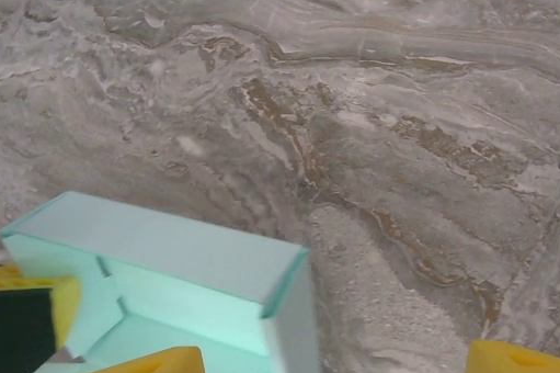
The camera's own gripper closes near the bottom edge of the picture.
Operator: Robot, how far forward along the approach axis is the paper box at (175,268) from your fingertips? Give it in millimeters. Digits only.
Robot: 86
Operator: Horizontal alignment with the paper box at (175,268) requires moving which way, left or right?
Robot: left
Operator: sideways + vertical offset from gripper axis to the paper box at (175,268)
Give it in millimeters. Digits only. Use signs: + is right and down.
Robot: (-68, 34)
